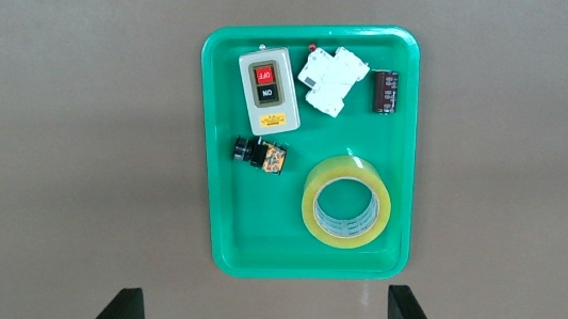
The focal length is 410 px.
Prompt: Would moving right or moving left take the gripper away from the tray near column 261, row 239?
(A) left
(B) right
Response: B

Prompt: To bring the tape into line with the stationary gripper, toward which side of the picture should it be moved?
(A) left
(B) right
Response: A

